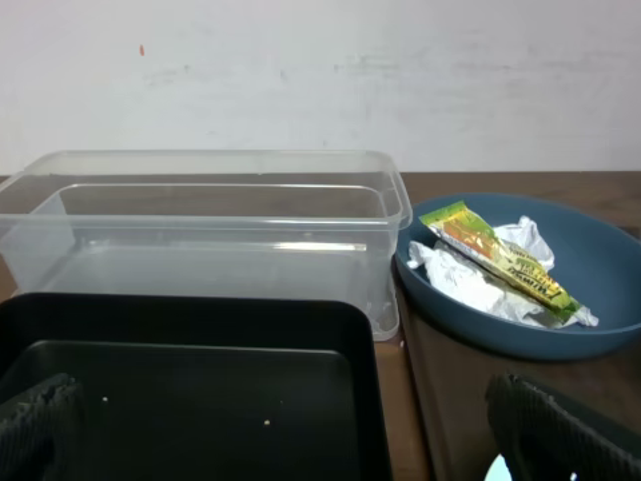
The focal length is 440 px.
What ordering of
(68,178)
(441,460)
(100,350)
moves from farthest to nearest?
(68,178), (100,350), (441,460)

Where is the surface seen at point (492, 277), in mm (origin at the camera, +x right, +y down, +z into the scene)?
(139, 30, 366)

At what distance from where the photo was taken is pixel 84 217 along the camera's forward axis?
28.9 cm

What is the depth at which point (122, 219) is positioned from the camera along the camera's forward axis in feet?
0.941

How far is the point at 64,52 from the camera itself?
0.516 meters

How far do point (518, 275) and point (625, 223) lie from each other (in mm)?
232

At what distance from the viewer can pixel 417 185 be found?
58.5cm

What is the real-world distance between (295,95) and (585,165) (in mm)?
415

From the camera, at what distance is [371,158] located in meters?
0.381

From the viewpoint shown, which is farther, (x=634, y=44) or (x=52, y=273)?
(x=634, y=44)

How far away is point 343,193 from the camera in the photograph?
1.330 ft

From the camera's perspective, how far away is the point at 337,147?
602 mm

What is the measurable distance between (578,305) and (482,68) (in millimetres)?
333

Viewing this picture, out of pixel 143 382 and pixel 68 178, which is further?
pixel 68 178

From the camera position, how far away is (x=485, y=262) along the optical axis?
370mm

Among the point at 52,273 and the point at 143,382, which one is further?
the point at 52,273

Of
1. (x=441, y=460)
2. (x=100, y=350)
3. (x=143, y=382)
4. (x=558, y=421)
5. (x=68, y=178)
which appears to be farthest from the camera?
(x=68, y=178)

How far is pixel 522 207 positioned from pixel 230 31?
38.5cm

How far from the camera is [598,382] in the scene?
31.1cm

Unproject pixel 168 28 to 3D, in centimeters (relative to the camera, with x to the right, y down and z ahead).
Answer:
(-18.4, -25.7, 51.0)

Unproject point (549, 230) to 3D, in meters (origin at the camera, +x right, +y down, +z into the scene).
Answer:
(0.215, -0.009, 0.427)

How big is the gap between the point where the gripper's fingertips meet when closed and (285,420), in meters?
0.196

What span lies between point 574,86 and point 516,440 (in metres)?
0.613

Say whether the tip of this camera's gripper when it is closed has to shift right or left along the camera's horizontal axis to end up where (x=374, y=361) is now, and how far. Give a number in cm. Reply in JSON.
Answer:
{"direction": "right", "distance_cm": 4.2}

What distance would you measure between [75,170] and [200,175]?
4.65 inches

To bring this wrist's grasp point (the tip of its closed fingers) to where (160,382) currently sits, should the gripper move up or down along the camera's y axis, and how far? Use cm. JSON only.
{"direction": "down", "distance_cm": 6.5}

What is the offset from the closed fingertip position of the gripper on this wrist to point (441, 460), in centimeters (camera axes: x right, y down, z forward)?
(7.8, 9.3, 16.1)
